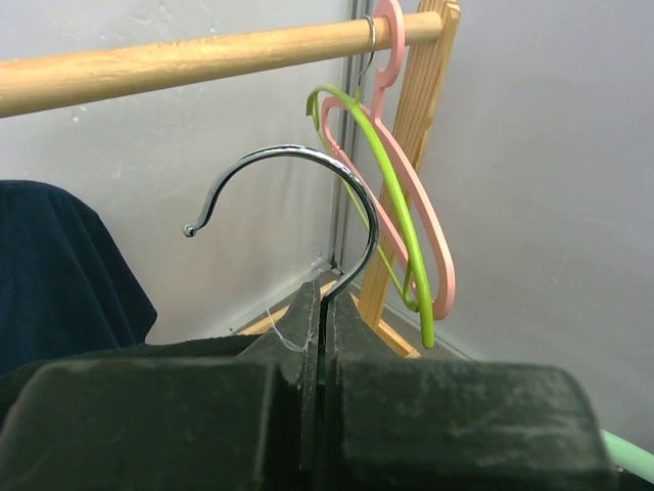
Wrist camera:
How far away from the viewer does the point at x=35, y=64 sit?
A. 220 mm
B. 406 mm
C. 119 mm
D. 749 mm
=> A
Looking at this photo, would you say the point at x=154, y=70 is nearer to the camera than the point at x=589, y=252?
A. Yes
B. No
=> A
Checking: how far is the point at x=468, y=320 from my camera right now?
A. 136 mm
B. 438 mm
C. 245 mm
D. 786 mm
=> D
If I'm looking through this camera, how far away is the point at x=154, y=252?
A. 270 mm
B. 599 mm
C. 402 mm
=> B
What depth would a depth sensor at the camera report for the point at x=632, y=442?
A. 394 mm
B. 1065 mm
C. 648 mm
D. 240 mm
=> C
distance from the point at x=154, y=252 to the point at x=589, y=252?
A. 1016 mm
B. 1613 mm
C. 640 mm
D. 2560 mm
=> C
